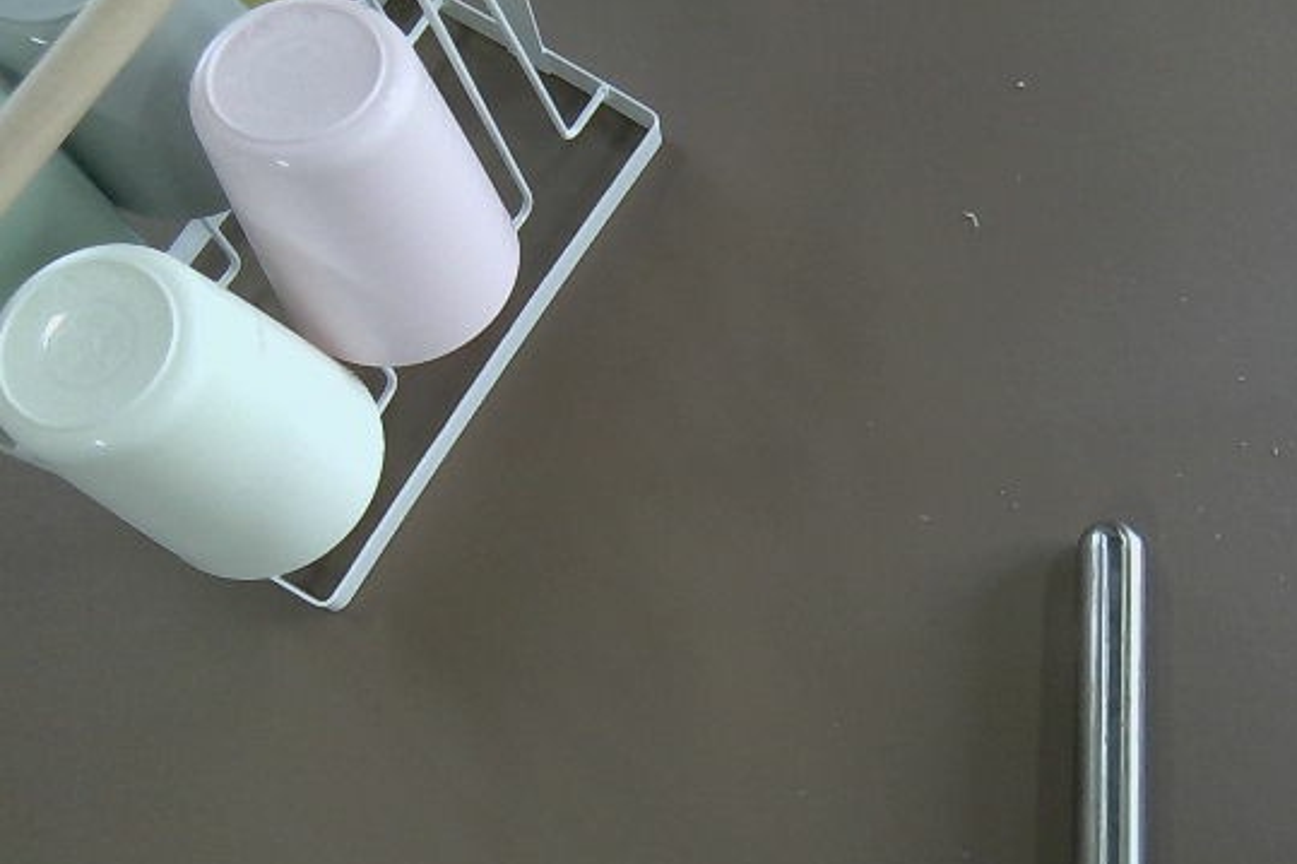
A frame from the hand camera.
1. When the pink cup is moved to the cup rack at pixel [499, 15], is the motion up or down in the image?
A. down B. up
B.
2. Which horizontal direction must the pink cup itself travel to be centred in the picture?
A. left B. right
B.
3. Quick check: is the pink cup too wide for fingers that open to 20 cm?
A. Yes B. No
B.
